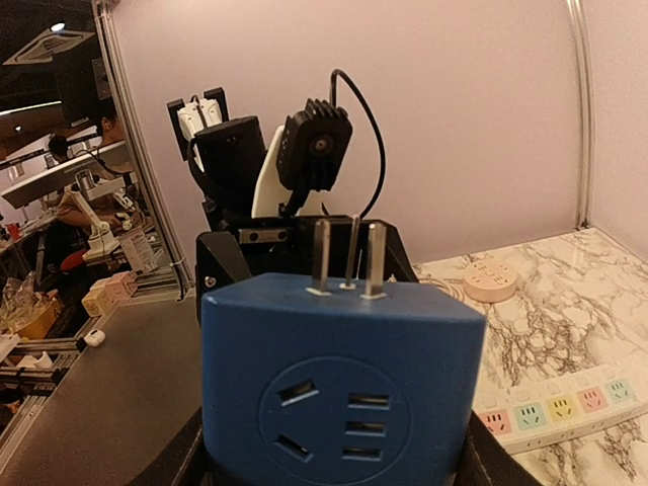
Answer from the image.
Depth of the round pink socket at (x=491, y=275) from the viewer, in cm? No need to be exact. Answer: 56 centimeters, roughly.
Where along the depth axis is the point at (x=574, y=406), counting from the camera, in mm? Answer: It's roughly 287 millimeters from the lens.
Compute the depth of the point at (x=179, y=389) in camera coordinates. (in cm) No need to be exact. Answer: Approximately 51 centimeters.
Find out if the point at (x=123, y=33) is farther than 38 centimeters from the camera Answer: yes
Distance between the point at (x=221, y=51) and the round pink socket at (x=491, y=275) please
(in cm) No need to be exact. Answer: About 67 centimeters.
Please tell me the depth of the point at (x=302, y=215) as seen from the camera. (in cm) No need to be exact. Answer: That's 25 centimeters.
